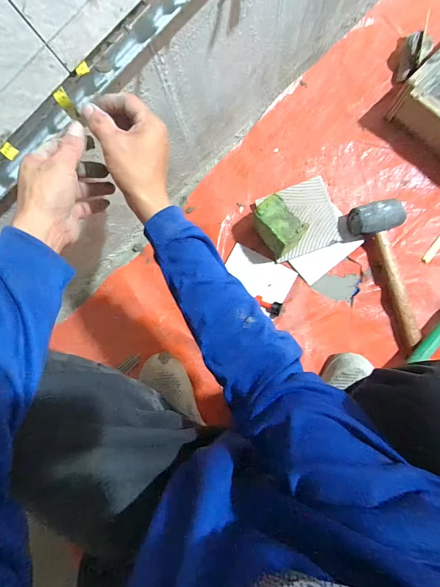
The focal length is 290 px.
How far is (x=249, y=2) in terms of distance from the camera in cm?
40.0

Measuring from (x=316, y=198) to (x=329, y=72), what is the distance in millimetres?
298

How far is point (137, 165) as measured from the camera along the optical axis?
285mm

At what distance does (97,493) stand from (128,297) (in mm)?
416

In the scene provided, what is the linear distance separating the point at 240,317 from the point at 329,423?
4.95 inches

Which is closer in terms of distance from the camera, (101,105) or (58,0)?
(58,0)

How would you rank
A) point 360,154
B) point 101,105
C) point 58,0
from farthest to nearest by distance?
1. point 360,154
2. point 101,105
3. point 58,0

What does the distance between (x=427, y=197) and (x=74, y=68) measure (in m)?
0.653

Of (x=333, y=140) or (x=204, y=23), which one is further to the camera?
(x=333, y=140)

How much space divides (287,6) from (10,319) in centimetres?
61.2

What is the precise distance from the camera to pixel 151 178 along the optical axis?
0.295 metres

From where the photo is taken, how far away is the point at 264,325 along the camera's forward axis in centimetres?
31.5

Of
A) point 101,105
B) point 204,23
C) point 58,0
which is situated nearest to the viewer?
point 58,0

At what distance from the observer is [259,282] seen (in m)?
0.623

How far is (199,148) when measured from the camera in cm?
58.9

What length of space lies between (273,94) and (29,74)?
521 millimetres

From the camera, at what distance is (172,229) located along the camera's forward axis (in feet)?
0.977

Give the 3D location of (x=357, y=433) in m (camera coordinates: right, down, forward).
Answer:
(0.113, 0.115, 0.242)

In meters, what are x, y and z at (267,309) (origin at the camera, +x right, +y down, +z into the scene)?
(0.102, 0.032, 0.613)

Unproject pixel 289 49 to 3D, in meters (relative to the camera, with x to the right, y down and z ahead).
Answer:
(0.137, -0.483, 0.546)

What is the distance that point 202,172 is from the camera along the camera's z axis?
0.654 m

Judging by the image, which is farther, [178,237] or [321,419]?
[178,237]

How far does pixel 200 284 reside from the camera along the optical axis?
1.023 ft
